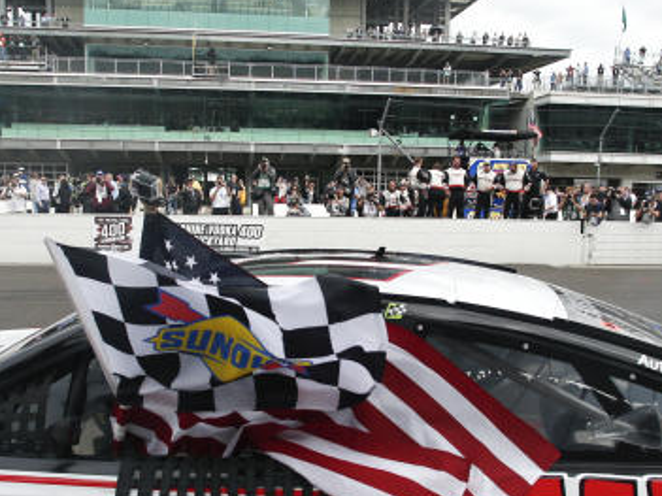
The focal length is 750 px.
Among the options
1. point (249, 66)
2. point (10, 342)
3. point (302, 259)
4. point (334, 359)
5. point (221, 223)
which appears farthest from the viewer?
point (249, 66)

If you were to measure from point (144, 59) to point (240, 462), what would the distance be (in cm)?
4105

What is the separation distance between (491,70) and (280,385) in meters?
48.6

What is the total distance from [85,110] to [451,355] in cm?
4012

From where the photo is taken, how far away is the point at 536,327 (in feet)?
6.86

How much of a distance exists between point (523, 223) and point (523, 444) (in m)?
13.9

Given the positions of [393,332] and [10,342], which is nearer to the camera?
[393,332]

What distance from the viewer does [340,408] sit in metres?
1.89

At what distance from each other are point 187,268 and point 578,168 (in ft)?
162

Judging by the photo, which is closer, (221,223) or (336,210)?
(221,223)

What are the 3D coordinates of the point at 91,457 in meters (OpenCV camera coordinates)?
(-0.66, 0.58, 2.00)

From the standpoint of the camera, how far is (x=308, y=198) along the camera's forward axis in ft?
119

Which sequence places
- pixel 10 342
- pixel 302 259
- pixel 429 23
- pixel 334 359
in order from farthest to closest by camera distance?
1. pixel 429 23
2. pixel 10 342
3. pixel 302 259
4. pixel 334 359

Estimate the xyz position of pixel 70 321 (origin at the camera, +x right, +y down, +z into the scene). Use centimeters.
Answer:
(-76, 22, 216)

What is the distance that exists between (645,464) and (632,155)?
5030 cm

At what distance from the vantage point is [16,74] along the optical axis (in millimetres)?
38306

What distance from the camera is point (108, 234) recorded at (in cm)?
1203

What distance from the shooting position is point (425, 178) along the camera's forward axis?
18760mm

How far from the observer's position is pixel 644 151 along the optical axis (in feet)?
161

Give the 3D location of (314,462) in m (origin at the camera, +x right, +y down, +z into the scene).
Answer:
(-0.05, 0.55, 1.88)

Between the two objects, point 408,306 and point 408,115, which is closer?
point 408,306

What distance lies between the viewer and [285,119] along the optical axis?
4146 cm

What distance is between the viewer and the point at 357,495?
182cm
